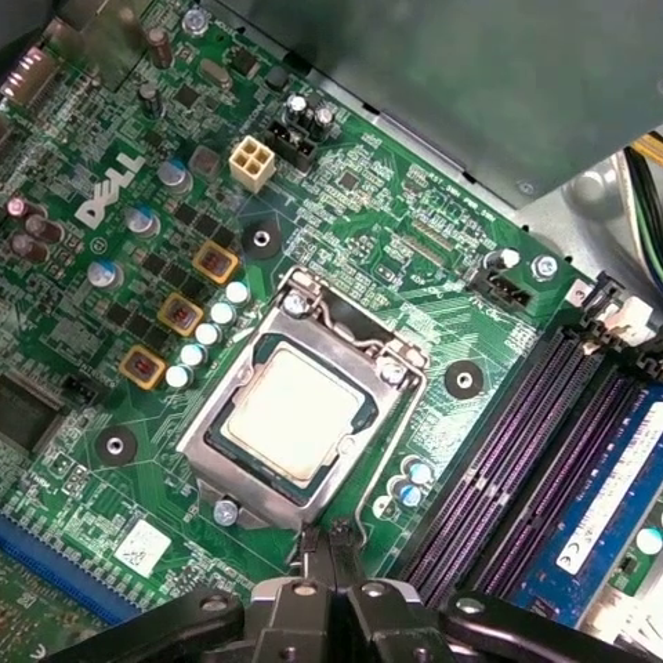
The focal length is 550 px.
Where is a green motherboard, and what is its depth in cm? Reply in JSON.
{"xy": [373, 221], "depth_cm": 16.9}
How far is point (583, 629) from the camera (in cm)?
14.7
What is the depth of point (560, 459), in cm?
16.0
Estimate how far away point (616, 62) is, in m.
0.109
